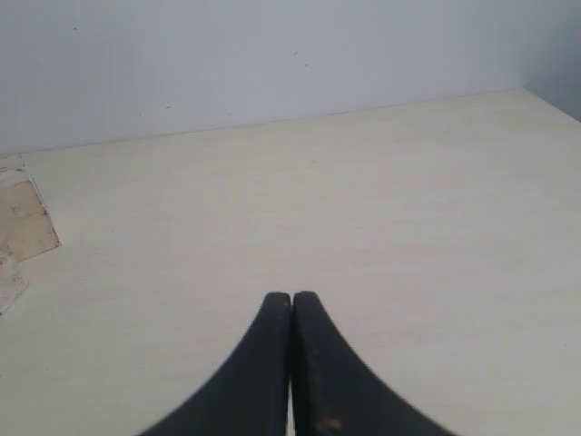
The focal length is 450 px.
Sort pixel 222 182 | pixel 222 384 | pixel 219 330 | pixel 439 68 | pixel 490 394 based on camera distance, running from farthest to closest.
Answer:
1. pixel 439 68
2. pixel 222 182
3. pixel 219 330
4. pixel 490 394
5. pixel 222 384

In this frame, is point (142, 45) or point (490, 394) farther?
point (142, 45)

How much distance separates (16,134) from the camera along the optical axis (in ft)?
2.167

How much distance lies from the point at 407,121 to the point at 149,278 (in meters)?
0.427

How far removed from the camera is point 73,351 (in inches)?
13.58

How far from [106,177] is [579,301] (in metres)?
0.521

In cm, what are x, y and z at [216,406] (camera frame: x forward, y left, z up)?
(6.8, 1.1, -3.1)

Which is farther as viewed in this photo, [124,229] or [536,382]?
[124,229]

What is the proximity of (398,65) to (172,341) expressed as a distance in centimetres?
48.6

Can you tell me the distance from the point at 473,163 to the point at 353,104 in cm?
20.9

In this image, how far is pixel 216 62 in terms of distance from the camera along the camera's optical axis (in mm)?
616

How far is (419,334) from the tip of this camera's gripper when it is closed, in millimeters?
244

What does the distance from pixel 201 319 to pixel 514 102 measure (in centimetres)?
57.0

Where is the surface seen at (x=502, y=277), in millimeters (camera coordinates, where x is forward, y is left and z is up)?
(380, -180, -65)

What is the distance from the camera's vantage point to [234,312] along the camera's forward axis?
1.212ft

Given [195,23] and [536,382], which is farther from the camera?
[195,23]

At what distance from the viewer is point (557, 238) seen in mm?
416

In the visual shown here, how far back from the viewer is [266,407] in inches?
2.66

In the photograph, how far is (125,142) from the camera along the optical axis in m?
0.661

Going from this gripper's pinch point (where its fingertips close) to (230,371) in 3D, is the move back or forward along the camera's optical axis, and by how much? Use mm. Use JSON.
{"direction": "back", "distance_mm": 41}

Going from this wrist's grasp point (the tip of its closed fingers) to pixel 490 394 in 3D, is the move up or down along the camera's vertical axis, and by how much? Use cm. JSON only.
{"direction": "down", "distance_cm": 9.2}

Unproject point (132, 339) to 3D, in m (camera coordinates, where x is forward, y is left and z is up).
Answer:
(0.352, 0.123, -0.108)

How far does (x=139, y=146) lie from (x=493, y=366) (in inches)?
20.71

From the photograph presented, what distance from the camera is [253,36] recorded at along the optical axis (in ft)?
1.964

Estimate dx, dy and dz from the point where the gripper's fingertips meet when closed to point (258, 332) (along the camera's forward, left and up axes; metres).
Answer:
(-0.027, 0.008, 0.006)

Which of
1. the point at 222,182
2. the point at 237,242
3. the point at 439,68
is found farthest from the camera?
the point at 439,68

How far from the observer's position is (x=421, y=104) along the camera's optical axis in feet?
2.281
